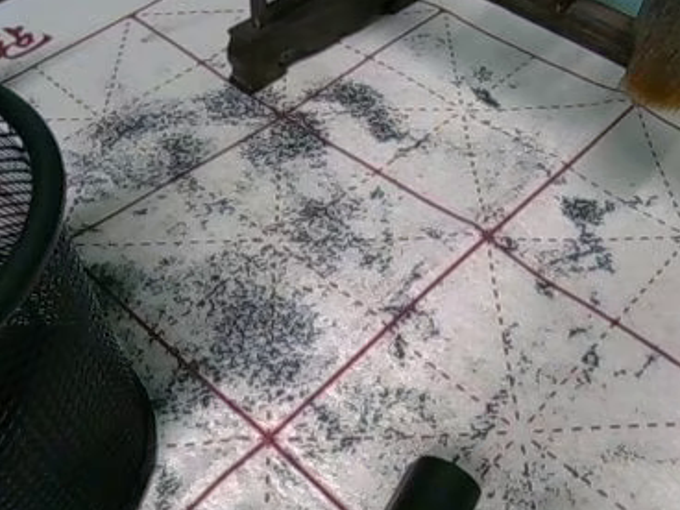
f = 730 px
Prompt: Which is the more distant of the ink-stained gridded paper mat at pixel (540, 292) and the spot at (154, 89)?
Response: the spot at (154, 89)

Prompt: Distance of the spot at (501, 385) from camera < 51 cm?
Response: Yes.

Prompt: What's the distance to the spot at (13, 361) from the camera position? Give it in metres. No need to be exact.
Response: Its depth is about 0.13 m.

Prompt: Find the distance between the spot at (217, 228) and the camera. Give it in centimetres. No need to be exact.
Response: Around 25 cm.

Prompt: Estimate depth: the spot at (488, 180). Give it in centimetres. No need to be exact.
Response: Around 26 cm.

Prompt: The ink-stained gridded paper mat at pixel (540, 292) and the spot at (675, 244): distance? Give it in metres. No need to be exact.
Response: Somewhere around 0.05 m.

